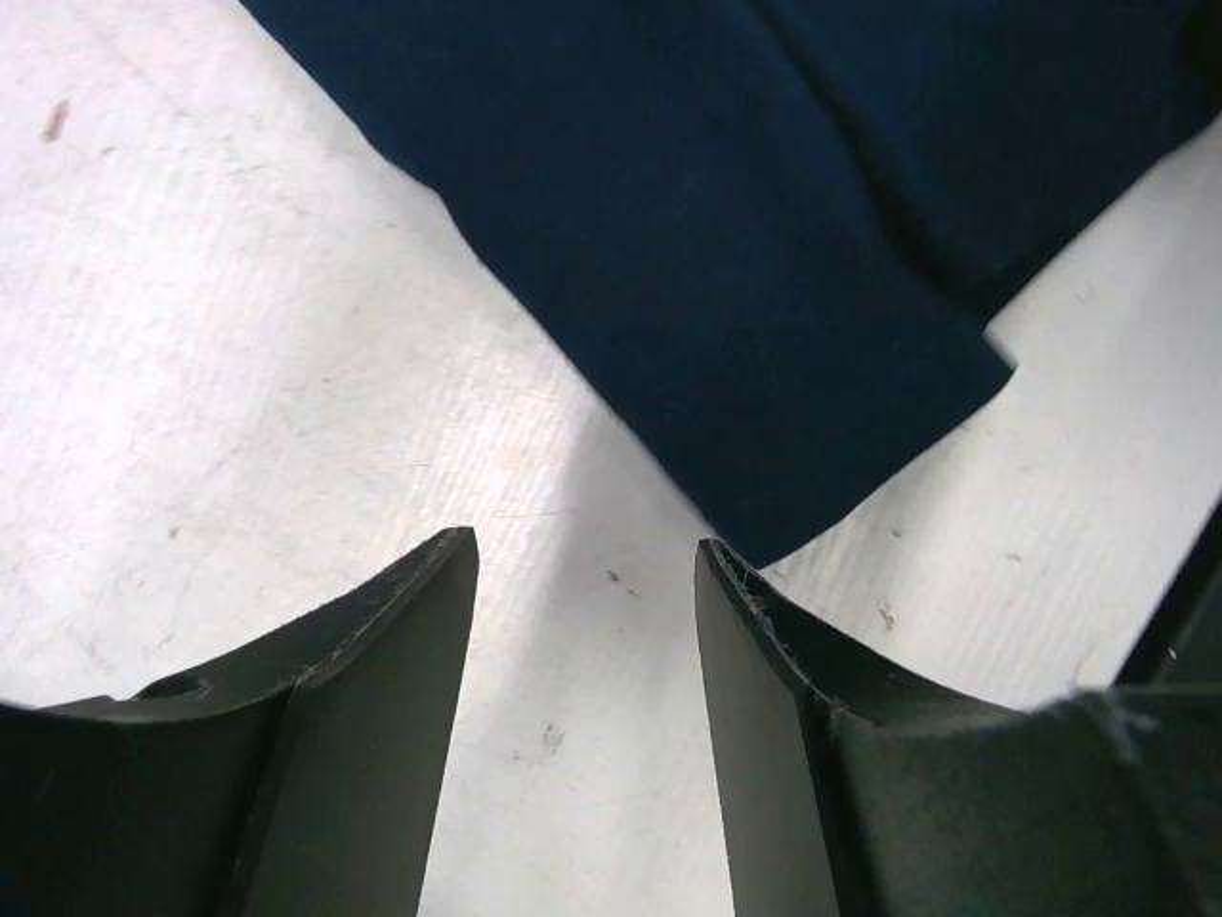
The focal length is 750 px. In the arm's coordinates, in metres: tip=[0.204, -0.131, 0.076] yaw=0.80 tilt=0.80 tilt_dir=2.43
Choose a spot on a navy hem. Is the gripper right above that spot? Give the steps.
Navy hem: at (726, 249)
Where the gripper would land: (607, 506)
Error right in the image ≈ 0.032 m
Error up in the image ≈ 0.072 m
Image right, in the arm's axes = (cos(yaw), sin(yaw)) = (cos(0.80), sin(0.80)) = (0.697, 0.717)
Image up, in the arm's axes = (-sin(yaw), cos(yaw)) = (-0.717, 0.697)
Move = error right × image right + error up × image up = 0.032 × (0.697, 0.717) + 0.072 × (-0.717, 0.697) = (-0.029, 0.073) m
Target = tip + move = (0.204, -0.131) + (-0.029, 0.073) = (0.175, -0.058) m
Distance to move = √((-0.029)² + 0.073²) = 0.079 m
Lined up (within 0.02 m)? 0.079 ≥ 0.02, so no
